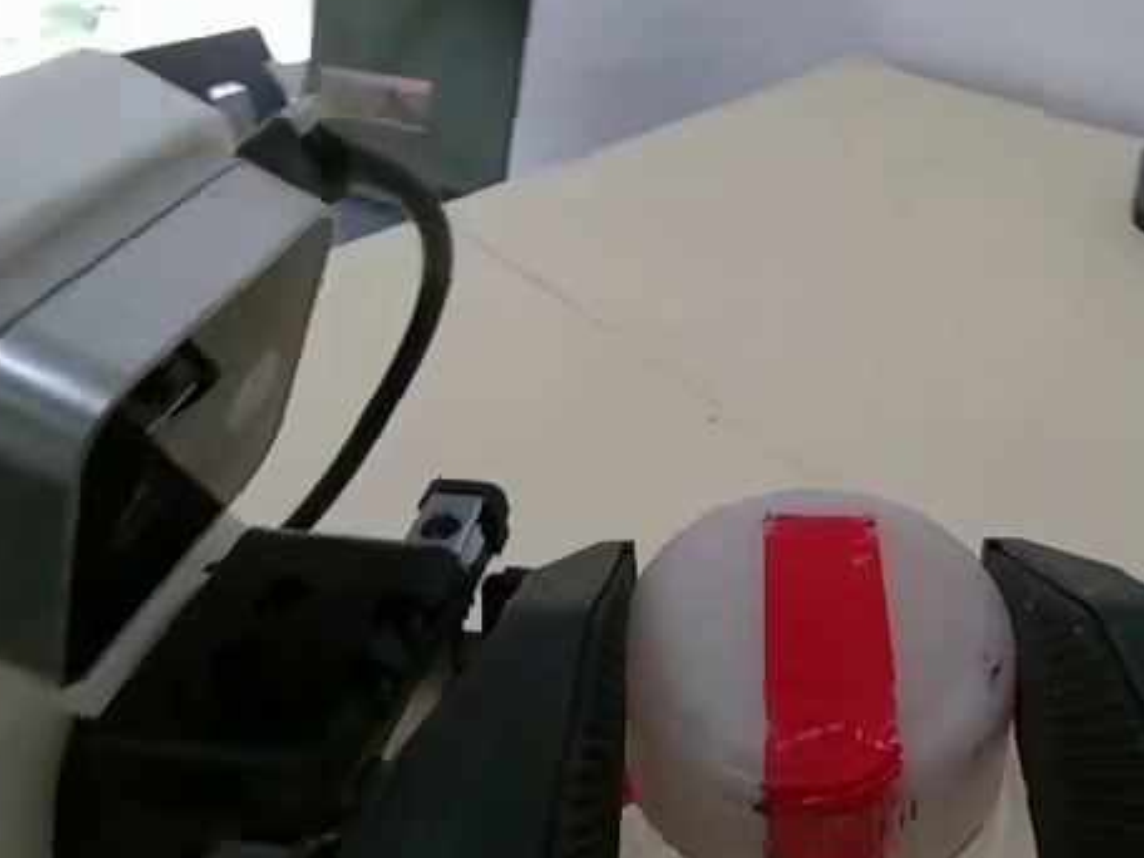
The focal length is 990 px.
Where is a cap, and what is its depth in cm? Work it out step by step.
Position in the image: (819, 681)
Edges: (630, 699), (1009, 699)
Apparent size = 1009 − 630 = 379 px
Physical size ≈ 3.4 cm
Depth = focal length × physical size ÷ apparent size = 990 × 3.4 ÷ 379 = 8.9 cm
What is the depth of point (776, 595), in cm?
9.1
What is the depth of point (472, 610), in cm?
15.4
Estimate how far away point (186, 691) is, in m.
0.12
